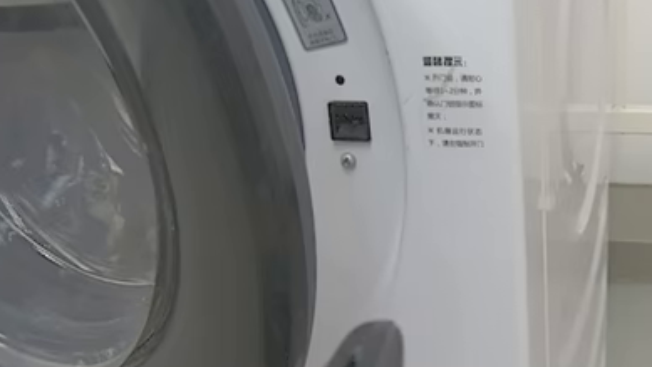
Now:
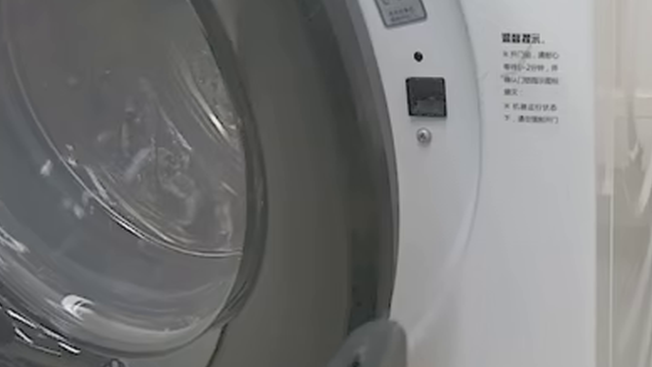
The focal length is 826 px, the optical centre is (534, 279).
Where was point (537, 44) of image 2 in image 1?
[459, 67]
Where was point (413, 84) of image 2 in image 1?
[335, 108]
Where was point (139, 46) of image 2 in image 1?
[52, 70]
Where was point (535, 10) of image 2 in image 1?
[456, 32]
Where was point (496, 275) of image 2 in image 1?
[426, 302]
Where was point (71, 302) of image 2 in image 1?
out of view
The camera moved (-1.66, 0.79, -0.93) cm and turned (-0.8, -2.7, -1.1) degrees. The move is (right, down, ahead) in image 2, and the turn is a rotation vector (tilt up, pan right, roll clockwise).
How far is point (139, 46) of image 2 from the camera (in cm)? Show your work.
In image 1: (52, 70)
Lens distortion: small
Without the rotation = (52, 70) rotated by (0.8, 2.7, 1.1) degrees = (105, 55)
Disparity in x = 105 − 139 = -34 px
Pixels from centre = 105 − 534 = -429 px
Depth = (focal length × move right − pixels from centre × move ahead) / disparity = (826 × (-1.66) − (-429) × (-0.93)) / (-34) = (-1371.16 − 398.97) / (-34) = -1770.13 / (-34) = 52.1 cm
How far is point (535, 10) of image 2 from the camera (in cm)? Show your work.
In image 1: (456, 32)
Lens distortion: small
Without the rotation = (456, 32) rotated by (0.8, 2.7, 1.1) degrees = (500, 19)
Disparity in x = 500 − 535 = -35 px
Pixels from centre = 500 − 534 = -34 px
Depth = (focal length × move right − pixels from centre × move ahead) / disparity = (826 × (-1.66) − (-34) × (-0.93)) / (-35) = (-1371.16 − 31.62) / (-35) = -1402.78 / (-35) = 40.1 cm
